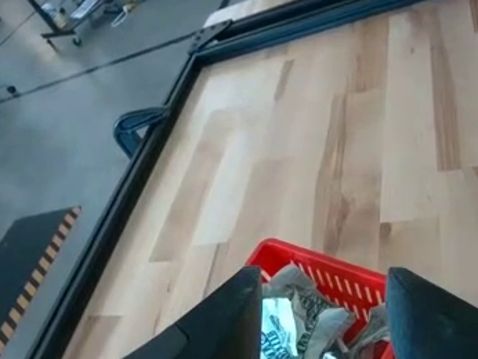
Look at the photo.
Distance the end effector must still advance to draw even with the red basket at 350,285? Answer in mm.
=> Around 136 millimetres.
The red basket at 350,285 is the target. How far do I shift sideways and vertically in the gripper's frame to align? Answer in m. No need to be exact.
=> Right: 0.03 metres, down: 0.08 metres.
